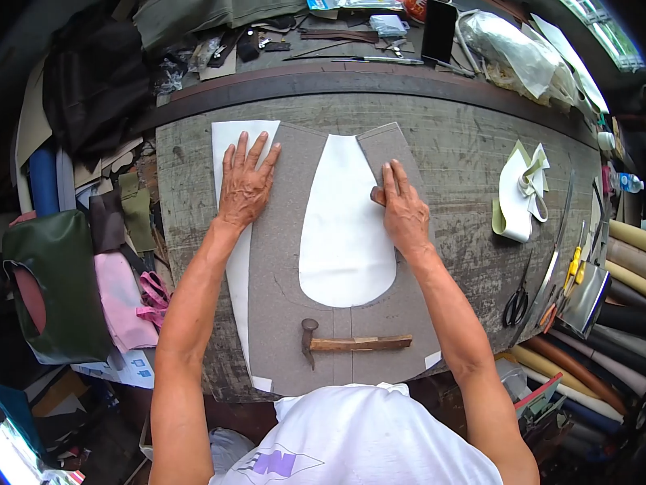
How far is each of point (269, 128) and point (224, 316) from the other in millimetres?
373

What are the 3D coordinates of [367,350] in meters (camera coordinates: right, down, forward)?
(0.099, 0.233, 0.497)

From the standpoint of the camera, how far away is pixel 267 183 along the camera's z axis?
15.76 inches

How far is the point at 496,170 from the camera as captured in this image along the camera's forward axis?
450mm

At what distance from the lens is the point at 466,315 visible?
330mm

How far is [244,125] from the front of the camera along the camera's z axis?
40.0cm

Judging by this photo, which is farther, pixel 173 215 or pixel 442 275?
pixel 173 215

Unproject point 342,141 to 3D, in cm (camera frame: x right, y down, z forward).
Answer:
(3.5, -18.1, 41.8)

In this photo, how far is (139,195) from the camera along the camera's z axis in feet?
1.33

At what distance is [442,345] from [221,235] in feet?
1.29

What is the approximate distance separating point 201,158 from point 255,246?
7.82 inches

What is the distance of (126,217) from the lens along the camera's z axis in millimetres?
413

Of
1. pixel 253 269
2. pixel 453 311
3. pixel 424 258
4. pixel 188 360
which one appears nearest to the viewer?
pixel 188 360

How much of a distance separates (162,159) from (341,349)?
52.6 centimetres

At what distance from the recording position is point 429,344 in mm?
514

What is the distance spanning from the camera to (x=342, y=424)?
0.27m

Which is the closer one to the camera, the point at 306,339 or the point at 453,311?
the point at 453,311

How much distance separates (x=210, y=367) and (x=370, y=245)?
1.456 ft

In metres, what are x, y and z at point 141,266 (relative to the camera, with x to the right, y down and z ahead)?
(-0.396, 0.047, 0.436)

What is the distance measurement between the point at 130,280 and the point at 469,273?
749 millimetres

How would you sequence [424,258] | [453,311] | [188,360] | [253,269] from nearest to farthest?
[188,360] < [453,311] < [424,258] < [253,269]

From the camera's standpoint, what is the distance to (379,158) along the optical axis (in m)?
0.43

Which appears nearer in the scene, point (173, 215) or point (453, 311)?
point (453, 311)
